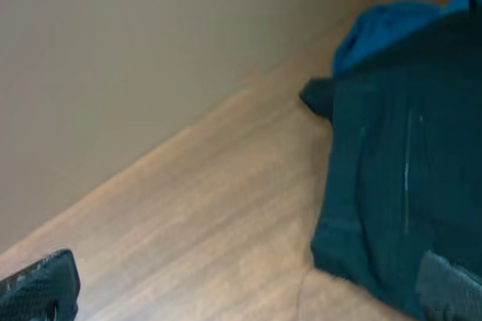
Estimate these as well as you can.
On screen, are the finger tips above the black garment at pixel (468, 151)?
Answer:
No
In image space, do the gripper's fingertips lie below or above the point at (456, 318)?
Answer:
Above
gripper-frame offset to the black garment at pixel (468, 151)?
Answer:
Right by 0.188 m, down by 0.070 m, forward by 0.212 m
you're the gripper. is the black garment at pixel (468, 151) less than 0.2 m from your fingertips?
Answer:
No
